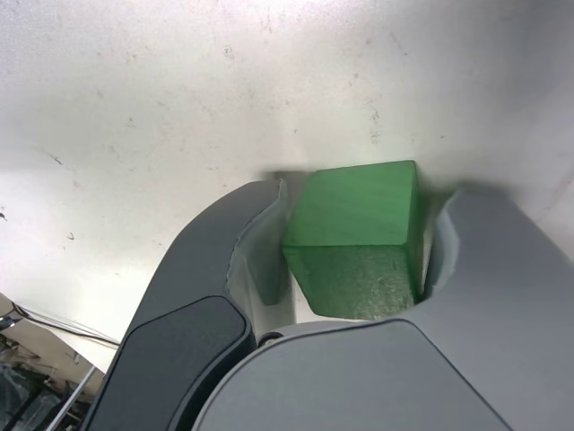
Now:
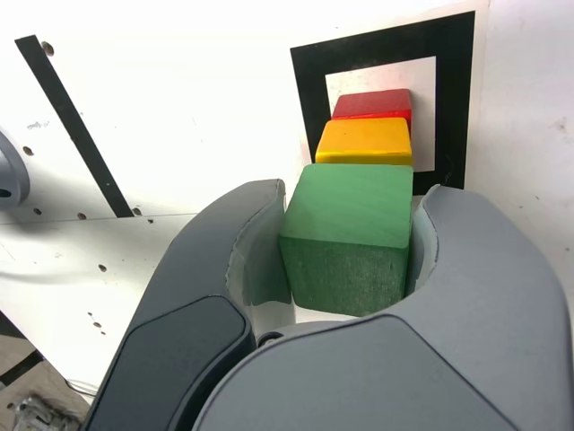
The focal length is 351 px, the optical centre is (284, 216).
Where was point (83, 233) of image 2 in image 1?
out of view
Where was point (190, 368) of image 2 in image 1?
on the gripper
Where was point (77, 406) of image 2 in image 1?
hidden
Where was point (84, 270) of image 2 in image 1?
out of view
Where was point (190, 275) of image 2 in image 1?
on the gripper
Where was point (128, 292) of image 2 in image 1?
out of view
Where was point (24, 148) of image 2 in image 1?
out of view
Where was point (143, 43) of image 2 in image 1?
out of view
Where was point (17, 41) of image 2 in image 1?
out of view
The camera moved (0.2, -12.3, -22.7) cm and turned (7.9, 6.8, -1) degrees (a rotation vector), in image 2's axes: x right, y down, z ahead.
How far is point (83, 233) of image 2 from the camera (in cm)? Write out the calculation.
Match in image 1: out of view, so can't triangulate
Depth by eye ≈ 34.2 cm
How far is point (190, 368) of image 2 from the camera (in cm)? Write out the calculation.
Match in image 1: it moves with the camera, so can't triangulate
Depth by eye ≈ 6.4 cm
